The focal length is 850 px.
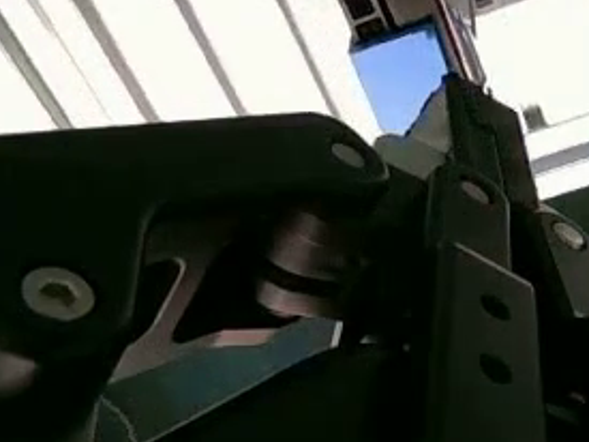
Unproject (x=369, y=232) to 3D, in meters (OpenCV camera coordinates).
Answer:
(0.010, 0.002, 0.112)

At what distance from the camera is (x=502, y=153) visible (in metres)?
0.140

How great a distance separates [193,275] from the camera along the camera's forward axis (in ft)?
0.340

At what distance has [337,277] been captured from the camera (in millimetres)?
113

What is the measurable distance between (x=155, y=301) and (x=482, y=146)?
0.212 ft

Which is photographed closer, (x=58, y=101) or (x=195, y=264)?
(x=195, y=264)

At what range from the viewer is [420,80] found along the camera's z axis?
7.63 inches

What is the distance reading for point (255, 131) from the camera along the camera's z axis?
11.0 cm

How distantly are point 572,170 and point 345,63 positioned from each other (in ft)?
0.376

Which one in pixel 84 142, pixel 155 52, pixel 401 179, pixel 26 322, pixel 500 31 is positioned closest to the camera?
pixel 26 322

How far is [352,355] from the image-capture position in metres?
0.088

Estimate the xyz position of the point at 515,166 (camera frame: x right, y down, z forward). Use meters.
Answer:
(0.037, -0.009, 0.137)

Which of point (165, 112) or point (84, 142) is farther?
point (165, 112)

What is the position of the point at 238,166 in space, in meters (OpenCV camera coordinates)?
(-0.006, -0.007, 0.103)

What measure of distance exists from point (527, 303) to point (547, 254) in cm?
2.3

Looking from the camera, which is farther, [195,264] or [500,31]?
[500,31]

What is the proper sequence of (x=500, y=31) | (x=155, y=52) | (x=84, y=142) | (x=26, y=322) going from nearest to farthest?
(x=26, y=322), (x=84, y=142), (x=500, y=31), (x=155, y=52)

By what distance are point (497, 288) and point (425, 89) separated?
10.8 centimetres

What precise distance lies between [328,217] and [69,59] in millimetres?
298

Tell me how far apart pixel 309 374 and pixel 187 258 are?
25mm

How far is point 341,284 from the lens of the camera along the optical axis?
0.113 metres

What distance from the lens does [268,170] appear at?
0.341ft

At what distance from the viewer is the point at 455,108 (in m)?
0.148
